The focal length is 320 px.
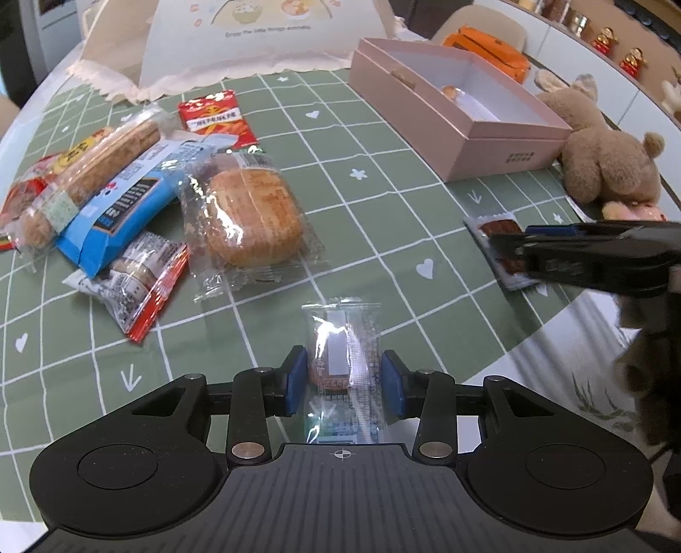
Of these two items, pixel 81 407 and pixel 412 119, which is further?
pixel 412 119

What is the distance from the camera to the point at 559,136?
26.9 cm

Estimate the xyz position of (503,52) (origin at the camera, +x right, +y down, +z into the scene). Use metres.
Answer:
(0.268, -0.381, 0.373)

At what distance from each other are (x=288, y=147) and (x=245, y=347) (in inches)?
6.93

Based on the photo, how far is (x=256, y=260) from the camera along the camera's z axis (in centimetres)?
16.8

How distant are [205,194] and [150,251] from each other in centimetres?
5.0

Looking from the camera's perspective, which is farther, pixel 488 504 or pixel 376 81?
pixel 376 81

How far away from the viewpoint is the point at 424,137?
261 millimetres

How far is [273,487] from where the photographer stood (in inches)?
1.95

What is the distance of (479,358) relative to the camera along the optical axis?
0.18 m

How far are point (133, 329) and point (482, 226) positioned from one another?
25.9cm

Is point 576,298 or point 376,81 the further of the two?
point 376,81

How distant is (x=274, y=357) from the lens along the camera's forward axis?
16.7 centimetres

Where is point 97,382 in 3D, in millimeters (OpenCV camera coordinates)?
(-142, 58, 139)

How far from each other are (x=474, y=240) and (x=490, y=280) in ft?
0.12

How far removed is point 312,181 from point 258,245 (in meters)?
0.10

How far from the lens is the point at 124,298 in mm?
150

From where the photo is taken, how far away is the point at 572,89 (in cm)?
29.8

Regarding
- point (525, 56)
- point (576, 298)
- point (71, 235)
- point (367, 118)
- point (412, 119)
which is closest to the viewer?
point (71, 235)

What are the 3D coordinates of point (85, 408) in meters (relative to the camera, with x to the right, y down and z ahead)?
(-0.148, 0.073, 0.129)

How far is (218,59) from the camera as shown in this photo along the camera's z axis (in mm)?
311

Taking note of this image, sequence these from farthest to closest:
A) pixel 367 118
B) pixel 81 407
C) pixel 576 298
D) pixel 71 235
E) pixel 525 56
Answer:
pixel 525 56
pixel 367 118
pixel 576 298
pixel 71 235
pixel 81 407

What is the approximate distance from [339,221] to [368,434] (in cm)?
14.5
